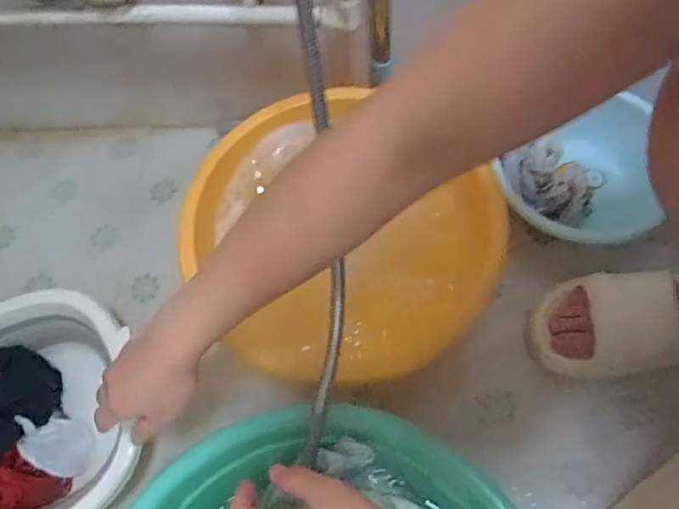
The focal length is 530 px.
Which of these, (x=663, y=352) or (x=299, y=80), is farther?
(x=299, y=80)

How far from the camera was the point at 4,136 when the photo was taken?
817 mm

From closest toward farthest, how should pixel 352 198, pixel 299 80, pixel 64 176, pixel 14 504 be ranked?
1. pixel 352 198
2. pixel 14 504
3. pixel 299 80
4. pixel 64 176

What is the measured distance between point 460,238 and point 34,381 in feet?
1.70

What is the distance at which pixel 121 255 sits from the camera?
28.75 inches

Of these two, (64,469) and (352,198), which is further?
(64,469)

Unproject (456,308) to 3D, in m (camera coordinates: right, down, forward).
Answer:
(0.134, 0.062, 0.610)

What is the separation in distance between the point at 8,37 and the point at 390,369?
1.983 feet

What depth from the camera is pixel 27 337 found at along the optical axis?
626 mm

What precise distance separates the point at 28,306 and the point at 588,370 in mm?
642

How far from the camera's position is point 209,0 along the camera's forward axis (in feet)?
1.91

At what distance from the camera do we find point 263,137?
2.083 ft

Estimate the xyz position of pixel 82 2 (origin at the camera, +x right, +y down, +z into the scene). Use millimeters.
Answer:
(-269, -265, 556)

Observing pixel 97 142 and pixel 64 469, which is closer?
pixel 64 469

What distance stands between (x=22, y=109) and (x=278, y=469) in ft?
2.15

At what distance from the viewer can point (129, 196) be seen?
770 mm

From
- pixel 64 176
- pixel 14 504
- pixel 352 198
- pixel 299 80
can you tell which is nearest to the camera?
pixel 352 198

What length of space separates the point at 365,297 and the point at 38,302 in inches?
14.89

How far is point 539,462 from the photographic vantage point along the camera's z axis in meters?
0.58

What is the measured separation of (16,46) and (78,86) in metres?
0.08

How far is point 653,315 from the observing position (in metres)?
0.59

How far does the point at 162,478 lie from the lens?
46.1 centimetres

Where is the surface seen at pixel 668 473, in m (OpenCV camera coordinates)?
(0.342, 0.228, 0.551)
